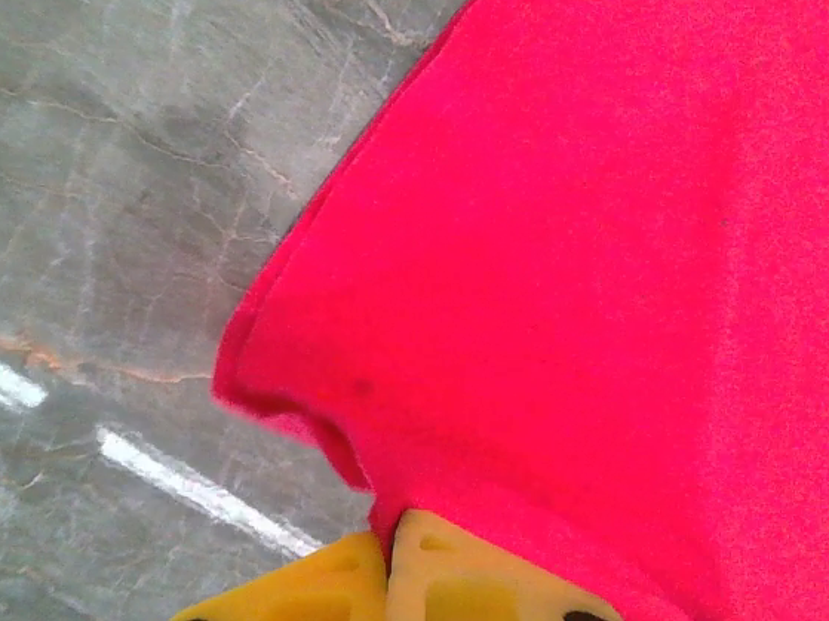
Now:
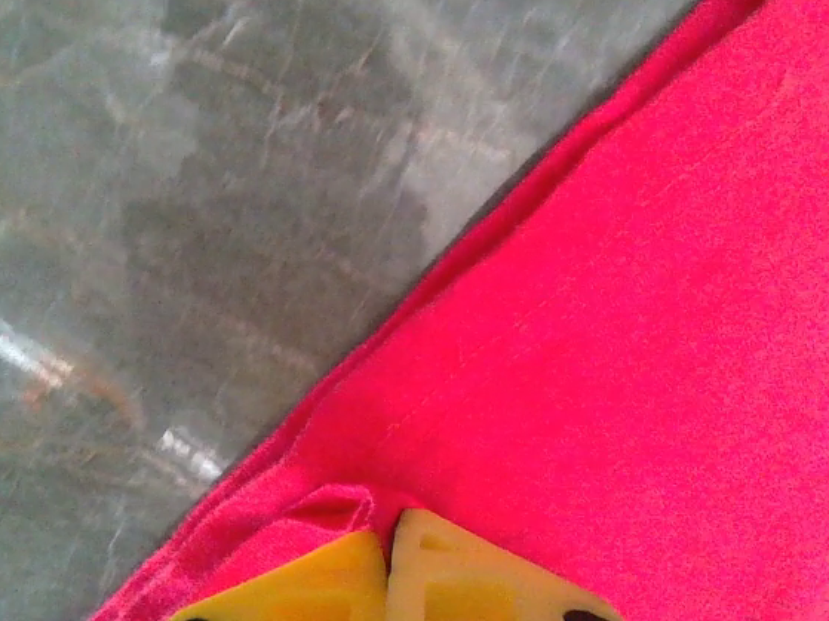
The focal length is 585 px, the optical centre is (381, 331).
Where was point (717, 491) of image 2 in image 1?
[685, 76]
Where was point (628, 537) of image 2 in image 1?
[638, 106]
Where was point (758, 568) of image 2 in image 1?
[714, 144]
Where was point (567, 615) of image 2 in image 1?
on the gripper
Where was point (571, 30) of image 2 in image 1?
out of view
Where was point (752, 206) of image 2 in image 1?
out of view
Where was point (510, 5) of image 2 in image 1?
out of view
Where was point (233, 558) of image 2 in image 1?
[417, 83]
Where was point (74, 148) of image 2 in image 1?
out of view
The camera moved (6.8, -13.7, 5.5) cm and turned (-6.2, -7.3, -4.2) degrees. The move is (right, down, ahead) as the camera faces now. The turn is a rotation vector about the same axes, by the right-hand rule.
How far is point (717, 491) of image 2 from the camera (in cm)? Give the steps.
Same point in image 1: (685, 76)
Lens distortion: small
Without the rotation = (685, 76) rotated by (6.2, 7.3, 4.2) degrees = (832, 0)
Shift in y = 0 - 491 = -491 px
Pixels from centre = 0 - 331 = -331 px
Depth = (focal length × move down - pixels from centre × move ahead) / shift = (585 × (-13.7) - (-331) × 5.5) / (-491) = (-8014.5 - (-1820.5)) / (-491) = -6194 / (-491) = 12.6 cm
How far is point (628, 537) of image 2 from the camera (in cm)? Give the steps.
Same point in image 1: (638, 106)
Lens distortion: small
Without the rotation = (638, 106) rotated by (6.2, 7.3, 4.2) degrees = (770, 35)
Shift in y = 35 - 537 = -502 px
Pixels from centre = 35 - 331 = -296 px
Depth = (focal length × move down - pixels from centre × move ahead) / shift = (585 × (-13.7) - (-296) × 5.5) / (-502) = (-8014.5 - (-1628)) / (-502) = -6386.5 / (-502) = 12.7 cm
